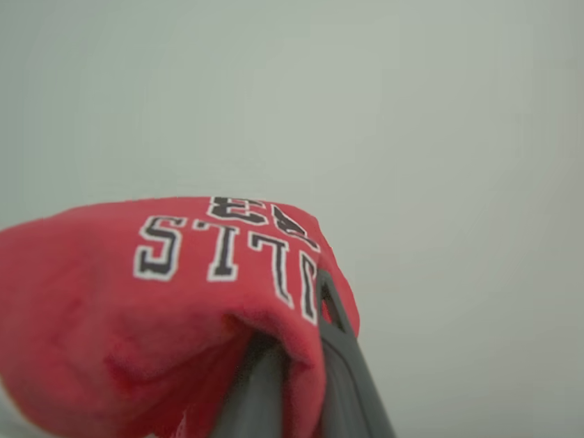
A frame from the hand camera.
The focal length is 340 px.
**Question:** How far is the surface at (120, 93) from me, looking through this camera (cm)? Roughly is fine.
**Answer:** In camera coordinates, the surface at (120, 93) has a depth of 45 cm.

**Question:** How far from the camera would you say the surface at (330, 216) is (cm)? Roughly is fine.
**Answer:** The camera is separated from the surface at (330, 216) by 50 cm.

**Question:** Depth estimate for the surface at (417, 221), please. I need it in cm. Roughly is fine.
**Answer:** From the lens, the surface at (417, 221) is about 52 cm away.

